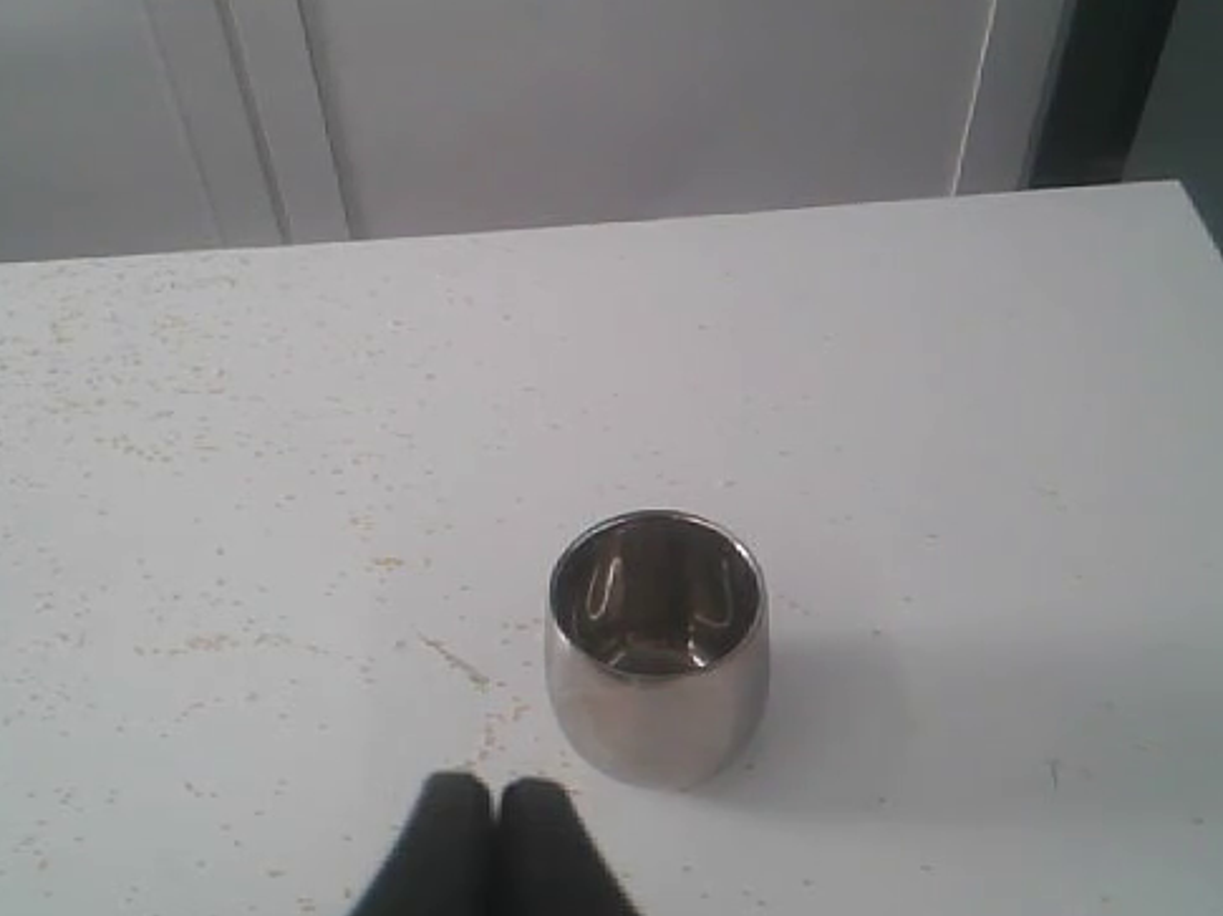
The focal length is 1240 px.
Does the small steel cup measure less than 20 centimetres from side to side? Answer: Yes
Tell me how far into the scene the small steel cup sits, measured from the camera. Round it. Answer: About 45 centimetres
